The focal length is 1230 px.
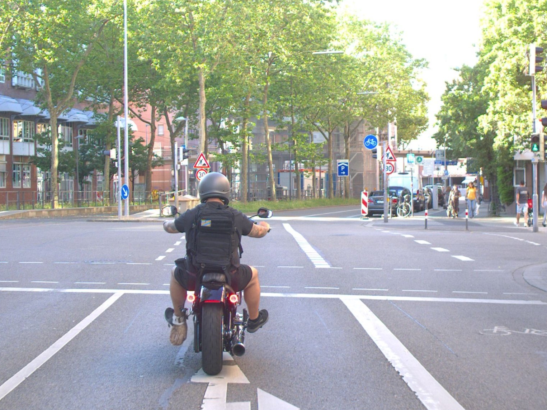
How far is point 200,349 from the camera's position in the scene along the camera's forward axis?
9.09 m

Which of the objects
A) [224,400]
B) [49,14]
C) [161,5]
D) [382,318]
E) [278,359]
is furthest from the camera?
[49,14]

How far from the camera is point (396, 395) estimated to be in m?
8.87

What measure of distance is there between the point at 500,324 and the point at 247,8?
44689 mm

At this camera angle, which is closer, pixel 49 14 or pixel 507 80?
pixel 507 80

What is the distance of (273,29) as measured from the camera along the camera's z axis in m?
68.3

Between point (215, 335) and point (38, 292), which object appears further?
point (38, 292)

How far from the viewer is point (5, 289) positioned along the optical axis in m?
17.2

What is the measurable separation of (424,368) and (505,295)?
683 cm

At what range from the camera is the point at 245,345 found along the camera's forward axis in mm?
9424

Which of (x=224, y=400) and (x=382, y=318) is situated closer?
(x=224, y=400)

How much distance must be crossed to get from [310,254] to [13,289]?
28.0ft

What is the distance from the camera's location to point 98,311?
564 inches

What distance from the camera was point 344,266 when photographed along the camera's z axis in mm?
21705

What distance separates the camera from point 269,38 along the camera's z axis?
6820 centimetres

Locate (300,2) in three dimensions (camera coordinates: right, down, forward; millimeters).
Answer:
(1373, -10123, 61791)

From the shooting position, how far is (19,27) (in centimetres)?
6286

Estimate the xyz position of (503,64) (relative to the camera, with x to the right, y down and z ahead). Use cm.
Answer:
(900, -547, 4820)

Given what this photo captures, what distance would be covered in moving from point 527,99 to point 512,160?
1272cm

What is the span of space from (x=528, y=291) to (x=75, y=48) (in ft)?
187

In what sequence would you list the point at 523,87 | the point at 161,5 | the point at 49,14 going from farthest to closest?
the point at 49,14 > the point at 161,5 > the point at 523,87

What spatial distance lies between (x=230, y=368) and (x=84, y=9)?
5679cm

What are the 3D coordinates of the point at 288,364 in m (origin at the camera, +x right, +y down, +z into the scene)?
(0.13, 1.33, 10.33)
